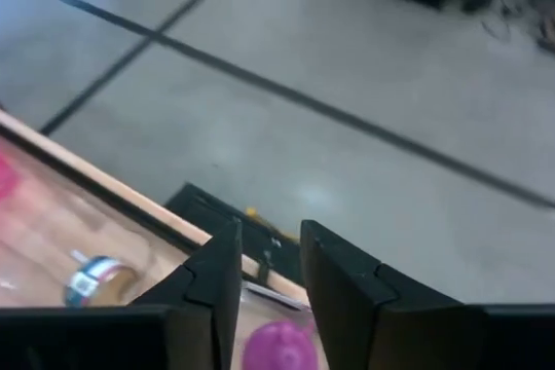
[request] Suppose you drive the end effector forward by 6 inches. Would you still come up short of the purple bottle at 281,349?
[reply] Nope.
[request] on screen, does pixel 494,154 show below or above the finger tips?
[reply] Above.
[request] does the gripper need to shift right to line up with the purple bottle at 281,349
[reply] Yep.
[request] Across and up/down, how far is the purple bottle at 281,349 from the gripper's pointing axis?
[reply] Right by 0.7 inches, down by 6.6 inches.
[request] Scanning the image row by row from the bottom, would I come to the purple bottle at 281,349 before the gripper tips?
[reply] Yep.
